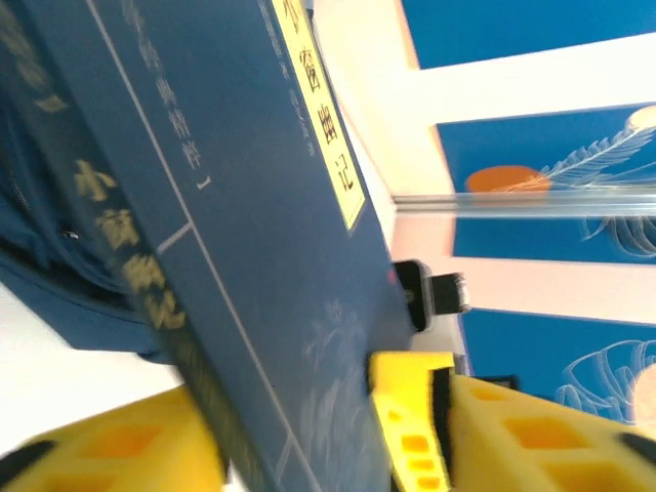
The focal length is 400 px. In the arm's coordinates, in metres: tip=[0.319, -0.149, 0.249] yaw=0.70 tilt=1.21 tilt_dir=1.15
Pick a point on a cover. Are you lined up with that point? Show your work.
Cover: pixel (236, 256)
Where the gripper would land if lowered straight down: (312, 391)
Error right in the picture ≈ -0.020 m
Error up in the picture ≈ 0.034 m
Picture right, in the arm's axes = (cos(yaw), sin(yaw)) = (cos(0.70), sin(0.70)) = (0.765, 0.644)
Picture up, in the arm's axes = (-sin(yaw), cos(yaw)) = (-0.644, 0.765)
Move = error right * picture right + error up * picture up = -0.020 * (0.765, 0.644) + 0.034 * (-0.644, 0.765) = (-0.037, 0.013) m
Goal = tip + move = (0.319, -0.149) + (-0.037, 0.013) = (0.282, -0.136) m
Length of the move = sqrt((-0.037)^2 + 0.013^2) = 0.039 m
Lined up (within 0.02 m)? 0.039 >= 0.02, so no
